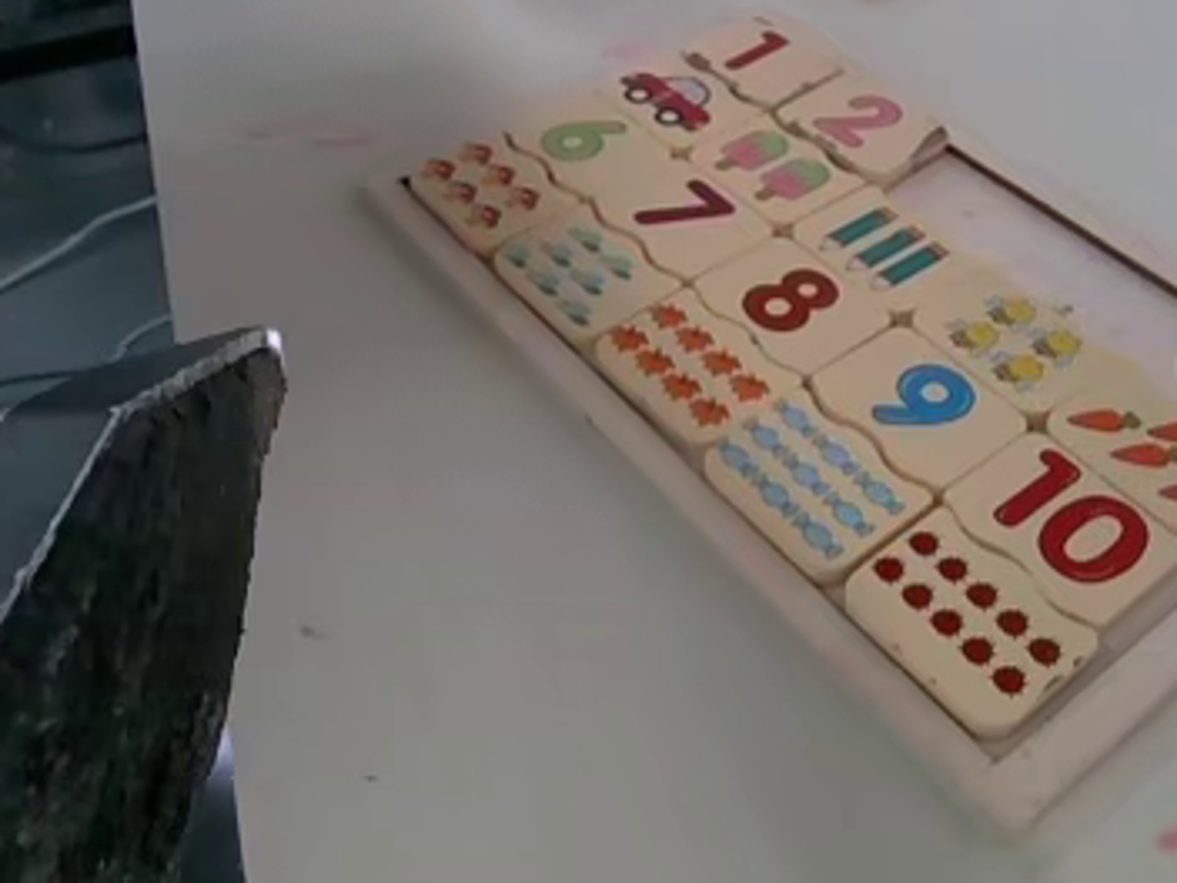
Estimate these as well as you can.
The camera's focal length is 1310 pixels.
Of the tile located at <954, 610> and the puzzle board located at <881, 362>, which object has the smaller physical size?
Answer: The tile
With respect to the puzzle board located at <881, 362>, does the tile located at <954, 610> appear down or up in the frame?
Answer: Down
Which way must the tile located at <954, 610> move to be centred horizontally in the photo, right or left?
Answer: Left
